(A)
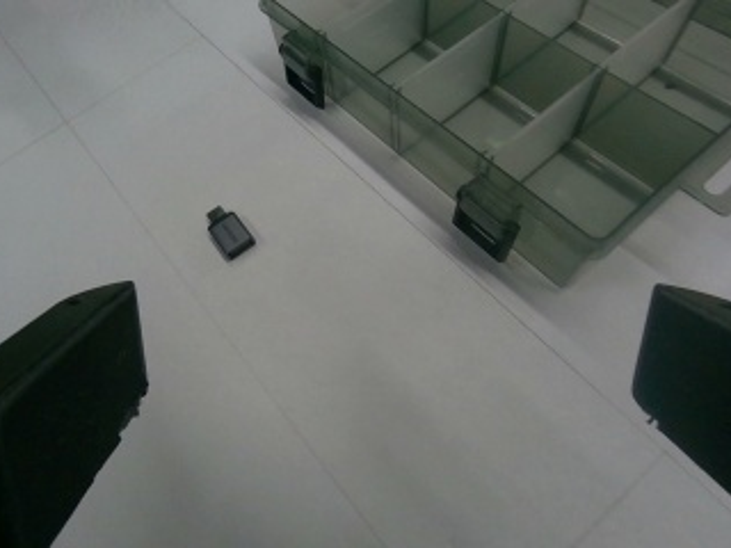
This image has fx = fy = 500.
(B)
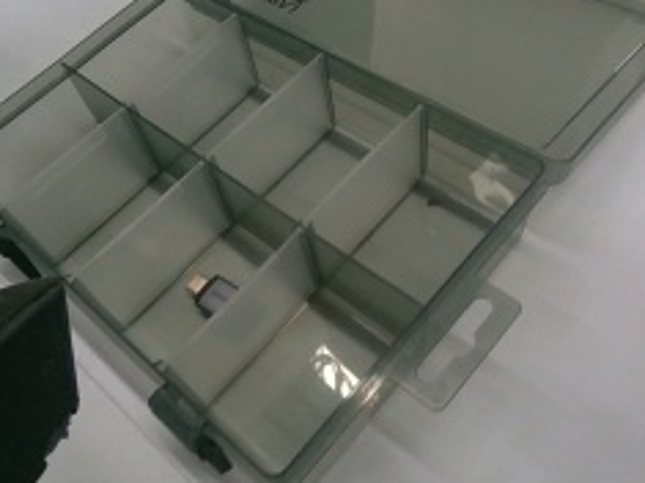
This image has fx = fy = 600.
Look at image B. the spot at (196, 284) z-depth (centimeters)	23.1
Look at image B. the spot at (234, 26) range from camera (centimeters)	25.8
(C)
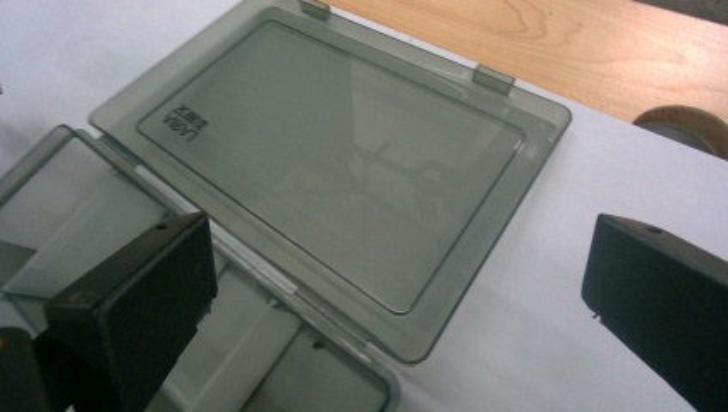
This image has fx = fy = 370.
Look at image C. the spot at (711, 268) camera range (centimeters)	6.4
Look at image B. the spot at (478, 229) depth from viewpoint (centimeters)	23.0
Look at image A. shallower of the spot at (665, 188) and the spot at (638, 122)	spot at (665, 188)
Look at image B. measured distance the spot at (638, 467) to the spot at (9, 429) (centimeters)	17.9
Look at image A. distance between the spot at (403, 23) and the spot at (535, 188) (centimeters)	10.6
